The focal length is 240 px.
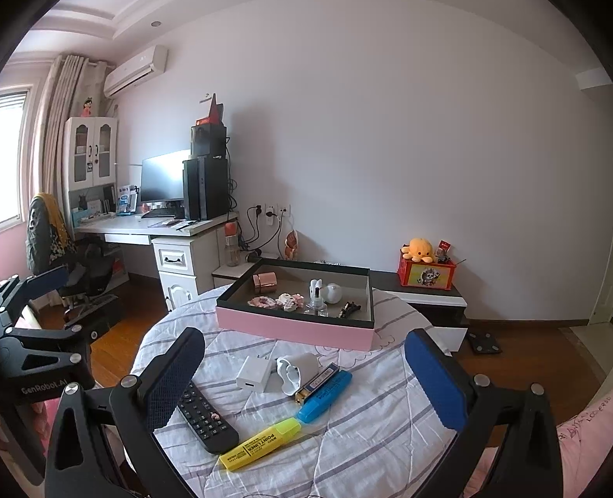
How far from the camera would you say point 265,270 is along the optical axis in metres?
0.608

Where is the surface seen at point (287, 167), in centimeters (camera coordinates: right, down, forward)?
(-11.6, -50.6, 143.4)

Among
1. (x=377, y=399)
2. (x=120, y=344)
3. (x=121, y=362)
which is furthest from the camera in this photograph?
(x=120, y=344)

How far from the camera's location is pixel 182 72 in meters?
1.362

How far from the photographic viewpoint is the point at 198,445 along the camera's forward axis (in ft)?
0.584

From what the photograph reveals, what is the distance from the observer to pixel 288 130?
4.492ft

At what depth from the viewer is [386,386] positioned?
0.283m

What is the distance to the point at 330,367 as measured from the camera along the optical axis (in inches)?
12.11

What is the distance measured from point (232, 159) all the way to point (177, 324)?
134.4 centimetres

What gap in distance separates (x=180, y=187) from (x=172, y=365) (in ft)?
5.442

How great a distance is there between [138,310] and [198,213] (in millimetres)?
1031

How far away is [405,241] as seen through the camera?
1.411m

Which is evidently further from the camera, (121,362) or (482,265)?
(482,265)

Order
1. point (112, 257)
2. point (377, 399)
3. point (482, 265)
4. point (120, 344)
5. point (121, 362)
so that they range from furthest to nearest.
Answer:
point (112, 257), point (482, 265), point (120, 344), point (121, 362), point (377, 399)

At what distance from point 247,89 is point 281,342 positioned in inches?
63.42

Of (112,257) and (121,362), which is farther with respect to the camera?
(112,257)

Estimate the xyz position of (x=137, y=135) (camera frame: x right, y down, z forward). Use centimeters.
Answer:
(-149.6, -104.1, 158.1)

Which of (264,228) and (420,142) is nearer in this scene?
(420,142)

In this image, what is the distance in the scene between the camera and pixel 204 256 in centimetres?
123.0

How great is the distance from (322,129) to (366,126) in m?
0.269

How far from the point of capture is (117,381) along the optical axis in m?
0.863

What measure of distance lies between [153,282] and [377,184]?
210.1 cm

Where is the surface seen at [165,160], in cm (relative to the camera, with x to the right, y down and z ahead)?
(-99.2, -64.2, 141.5)
